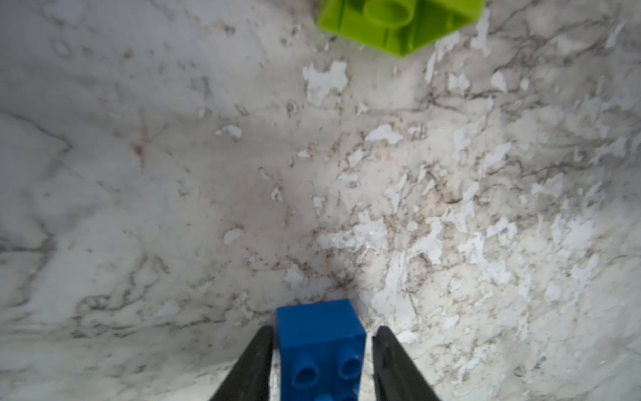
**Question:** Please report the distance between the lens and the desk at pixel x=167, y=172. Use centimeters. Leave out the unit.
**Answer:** 7

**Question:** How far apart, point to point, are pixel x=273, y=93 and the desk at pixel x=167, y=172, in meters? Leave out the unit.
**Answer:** 0.04

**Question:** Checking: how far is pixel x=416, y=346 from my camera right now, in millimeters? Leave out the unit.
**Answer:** 122

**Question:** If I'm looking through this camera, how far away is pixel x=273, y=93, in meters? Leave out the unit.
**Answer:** 0.07

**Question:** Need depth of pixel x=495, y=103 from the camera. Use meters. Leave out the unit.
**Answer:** 0.10

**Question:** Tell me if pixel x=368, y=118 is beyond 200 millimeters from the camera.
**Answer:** Nope.

